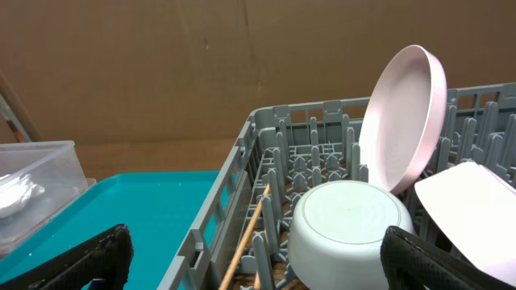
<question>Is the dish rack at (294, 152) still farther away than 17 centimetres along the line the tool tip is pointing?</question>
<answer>yes</answer>
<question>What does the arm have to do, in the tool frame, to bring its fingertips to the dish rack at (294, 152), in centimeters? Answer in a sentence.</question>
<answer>The hand-frame displacement from the fingertips to the dish rack at (294, 152) is 7.0 centimetres right, 14.5 centimetres down and 36.5 centimetres forward.</answer>
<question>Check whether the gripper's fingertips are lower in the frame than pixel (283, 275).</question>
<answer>No.</answer>
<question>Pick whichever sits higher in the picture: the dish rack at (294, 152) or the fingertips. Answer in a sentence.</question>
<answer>The dish rack at (294, 152) is higher in the picture.</answer>
